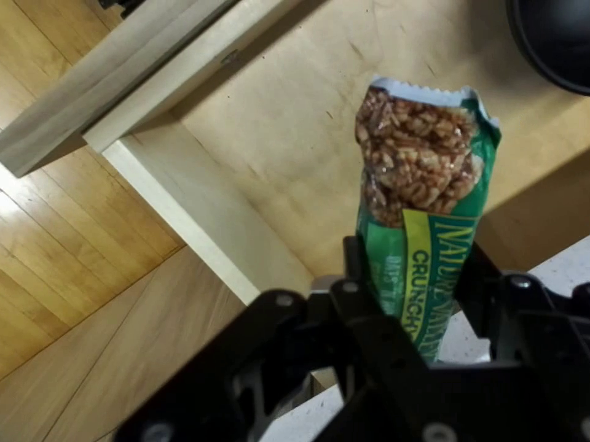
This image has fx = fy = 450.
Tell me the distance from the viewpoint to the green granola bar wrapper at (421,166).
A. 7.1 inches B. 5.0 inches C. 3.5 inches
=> B
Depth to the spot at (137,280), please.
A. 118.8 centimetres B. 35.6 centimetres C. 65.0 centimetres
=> A
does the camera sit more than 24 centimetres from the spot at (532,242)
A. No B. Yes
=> B
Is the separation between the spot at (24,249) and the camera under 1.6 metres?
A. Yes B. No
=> A
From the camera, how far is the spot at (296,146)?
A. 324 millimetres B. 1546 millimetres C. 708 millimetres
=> A
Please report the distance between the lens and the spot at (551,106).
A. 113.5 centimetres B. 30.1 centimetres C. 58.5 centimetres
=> B
